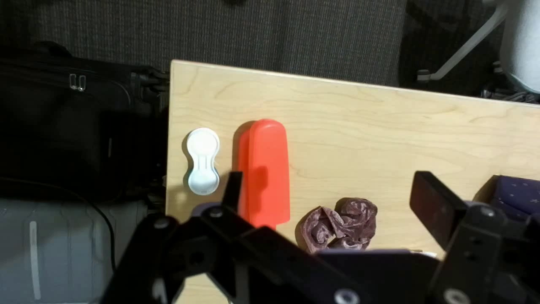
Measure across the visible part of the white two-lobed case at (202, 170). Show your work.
True size ≈ 6.7 cm
Opposite edges: (202, 128), (202, 195)
Apparent size = 195 − 128 = 67 px
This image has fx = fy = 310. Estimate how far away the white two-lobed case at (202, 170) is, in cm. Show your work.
Distance from the camera = focal length × true size / apparent size = 310 × 6.7 / 67 = 31.0 cm
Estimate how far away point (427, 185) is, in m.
0.145
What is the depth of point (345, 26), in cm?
110.0
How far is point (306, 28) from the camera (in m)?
1.077
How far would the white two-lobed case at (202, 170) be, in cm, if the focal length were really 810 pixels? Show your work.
Distance from the camera = focal length × true size / apparent size = 810 × 6.7 / 67 = 81.0 cm
